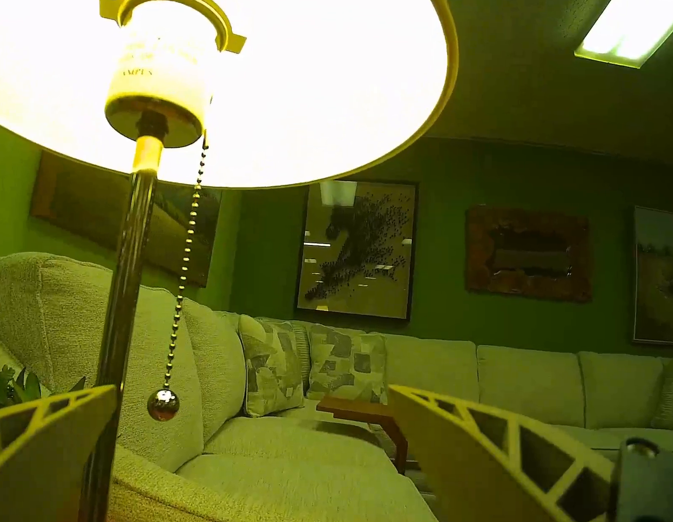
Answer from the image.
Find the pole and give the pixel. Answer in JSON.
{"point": [117, 335]}
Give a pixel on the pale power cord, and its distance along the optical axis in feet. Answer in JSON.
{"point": null, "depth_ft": null}
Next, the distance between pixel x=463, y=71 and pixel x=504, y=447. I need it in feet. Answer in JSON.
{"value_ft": 8.9}
